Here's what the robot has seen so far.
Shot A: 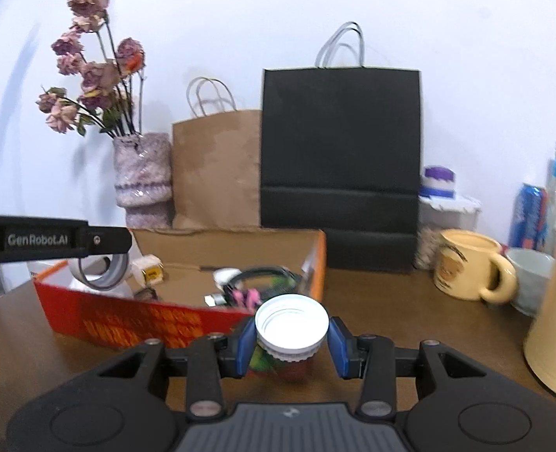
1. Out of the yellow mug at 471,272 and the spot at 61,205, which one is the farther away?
the spot at 61,205
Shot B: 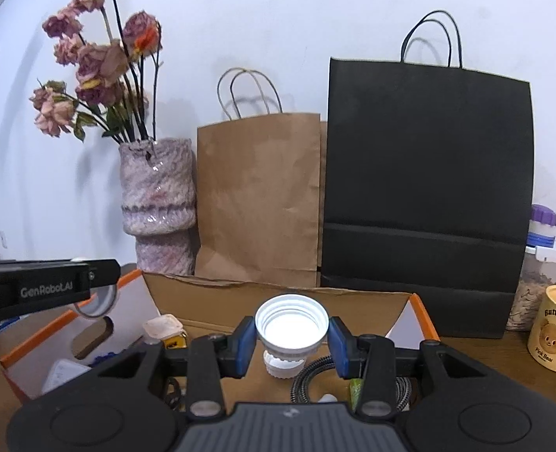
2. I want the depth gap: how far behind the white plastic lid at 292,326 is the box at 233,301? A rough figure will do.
18 centimeters
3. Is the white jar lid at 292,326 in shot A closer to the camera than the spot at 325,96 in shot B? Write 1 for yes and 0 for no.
1
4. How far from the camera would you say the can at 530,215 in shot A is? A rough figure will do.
39 centimeters
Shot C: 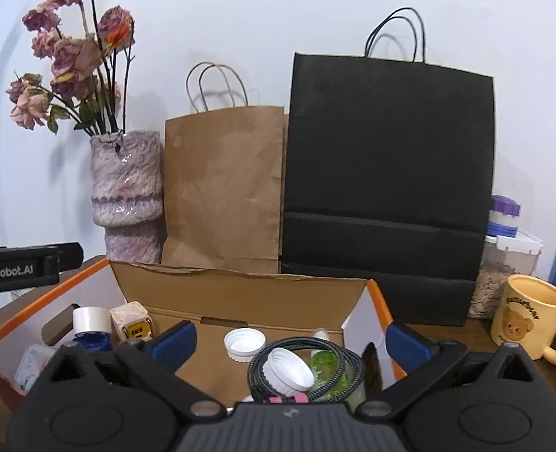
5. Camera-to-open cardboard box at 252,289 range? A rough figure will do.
31 centimeters
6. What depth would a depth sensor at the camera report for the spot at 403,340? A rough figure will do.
10 centimeters
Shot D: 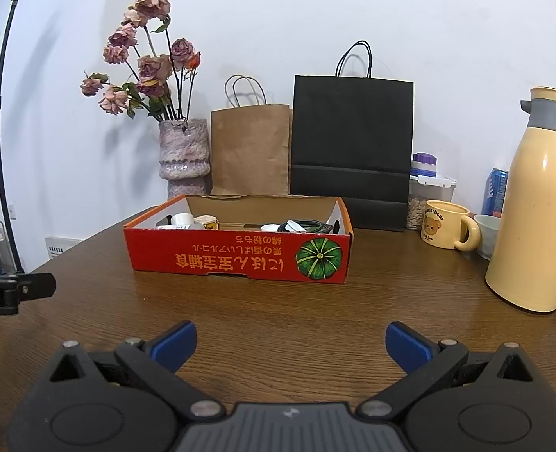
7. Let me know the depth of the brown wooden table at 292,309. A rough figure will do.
32 centimeters
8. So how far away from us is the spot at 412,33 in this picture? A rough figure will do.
54 centimeters
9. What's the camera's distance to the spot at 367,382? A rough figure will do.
21 centimeters
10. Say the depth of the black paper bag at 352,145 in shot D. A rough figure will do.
56 centimeters
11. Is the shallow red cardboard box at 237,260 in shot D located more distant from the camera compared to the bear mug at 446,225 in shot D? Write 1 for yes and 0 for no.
0
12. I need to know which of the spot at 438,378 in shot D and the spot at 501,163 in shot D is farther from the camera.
the spot at 501,163 in shot D
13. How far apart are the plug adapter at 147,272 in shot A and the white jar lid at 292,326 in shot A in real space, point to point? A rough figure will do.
32 centimeters
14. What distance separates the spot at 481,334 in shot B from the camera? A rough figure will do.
27 centimeters
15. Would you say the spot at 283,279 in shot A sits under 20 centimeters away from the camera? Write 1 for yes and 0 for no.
0
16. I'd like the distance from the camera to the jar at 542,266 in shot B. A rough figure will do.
24 centimeters
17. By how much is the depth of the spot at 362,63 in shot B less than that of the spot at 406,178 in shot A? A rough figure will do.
11 centimeters
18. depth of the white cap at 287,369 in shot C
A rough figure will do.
20 centimeters
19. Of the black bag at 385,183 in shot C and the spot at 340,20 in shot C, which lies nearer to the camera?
the black bag at 385,183 in shot C
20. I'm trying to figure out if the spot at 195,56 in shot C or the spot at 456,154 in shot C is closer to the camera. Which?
the spot at 456,154 in shot C
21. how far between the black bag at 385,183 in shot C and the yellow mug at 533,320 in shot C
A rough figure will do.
24 centimeters
